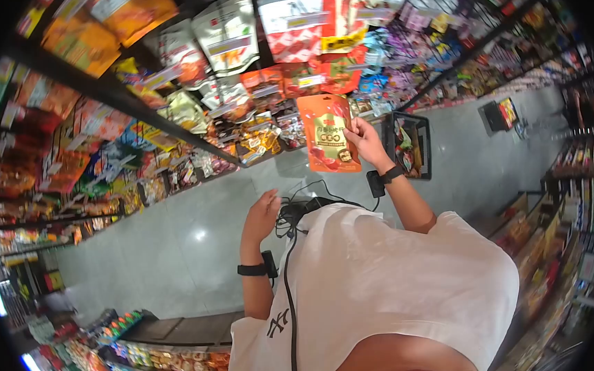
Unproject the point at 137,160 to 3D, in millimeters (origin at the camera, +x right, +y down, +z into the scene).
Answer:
(-835, -131, 875)

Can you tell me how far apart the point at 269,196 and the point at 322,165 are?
174 mm

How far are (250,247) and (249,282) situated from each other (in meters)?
0.08

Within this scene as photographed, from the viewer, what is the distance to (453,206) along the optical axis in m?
1.41

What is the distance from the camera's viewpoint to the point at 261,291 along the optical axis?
416 mm

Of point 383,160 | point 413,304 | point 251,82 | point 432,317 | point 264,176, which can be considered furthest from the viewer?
point 264,176

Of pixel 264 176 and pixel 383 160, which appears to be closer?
pixel 383 160

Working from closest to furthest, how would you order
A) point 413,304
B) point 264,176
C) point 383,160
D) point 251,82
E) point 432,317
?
point 432,317 → point 413,304 → point 383,160 → point 251,82 → point 264,176

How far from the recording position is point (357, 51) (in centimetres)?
66.4

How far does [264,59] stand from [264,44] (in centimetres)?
5.8

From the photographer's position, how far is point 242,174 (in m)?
1.44

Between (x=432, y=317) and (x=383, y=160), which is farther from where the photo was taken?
(x=383, y=160)

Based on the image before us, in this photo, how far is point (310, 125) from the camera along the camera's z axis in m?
0.54

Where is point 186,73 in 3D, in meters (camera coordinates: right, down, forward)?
(-0.338, -0.344, 0.519)

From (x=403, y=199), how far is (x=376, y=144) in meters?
0.14

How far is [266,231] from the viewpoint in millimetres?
464

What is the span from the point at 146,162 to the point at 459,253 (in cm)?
133.7

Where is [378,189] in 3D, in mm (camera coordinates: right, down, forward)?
(203, 9, 503)

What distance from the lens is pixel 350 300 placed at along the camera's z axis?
22.2 centimetres

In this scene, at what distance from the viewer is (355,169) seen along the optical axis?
55.8 cm

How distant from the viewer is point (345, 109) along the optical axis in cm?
46.4

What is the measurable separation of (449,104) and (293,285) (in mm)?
1688

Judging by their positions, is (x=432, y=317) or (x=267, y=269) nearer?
(x=432, y=317)
